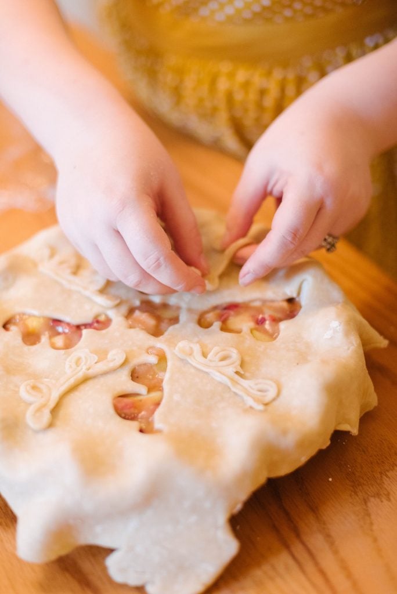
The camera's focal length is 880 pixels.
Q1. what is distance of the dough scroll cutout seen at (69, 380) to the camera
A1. 56.8 centimetres

